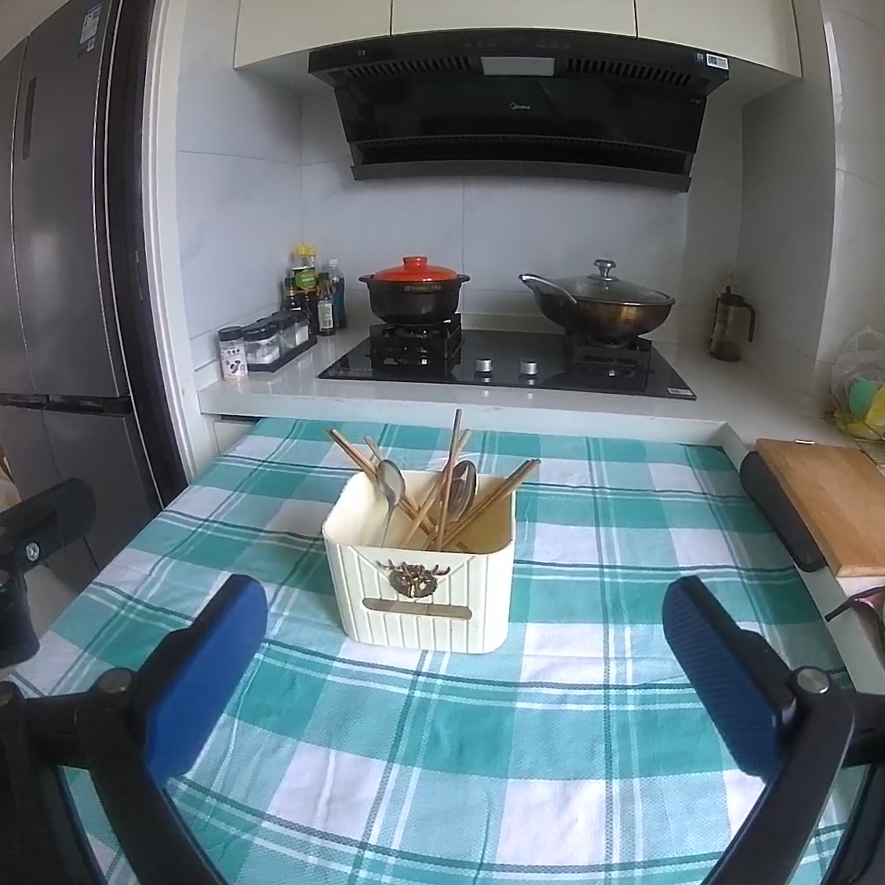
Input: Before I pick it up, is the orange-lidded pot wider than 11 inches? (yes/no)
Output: no
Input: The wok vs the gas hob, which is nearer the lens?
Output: the wok
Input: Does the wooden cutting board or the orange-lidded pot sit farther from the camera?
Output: the orange-lidded pot
